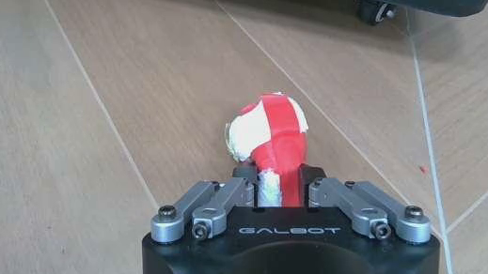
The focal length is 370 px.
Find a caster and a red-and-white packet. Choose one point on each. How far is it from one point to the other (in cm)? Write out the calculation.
Caster: pixel (375, 9), depth ≈ 34.8 cm
Red-and-white packet: pixel (268, 130), depth ≈ 20.8 cm
Offset across the image ≈ 14.5 cm
Depth offset = 34.8 - 20.8 = 14.0 cm
Total distance = sqrt(offset across the image^2 + depth offset^2) = sqrt(14.5^2 + 14.0^2) = 20.2 cm
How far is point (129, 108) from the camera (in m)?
0.275
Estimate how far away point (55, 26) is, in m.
0.321
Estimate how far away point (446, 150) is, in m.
0.283
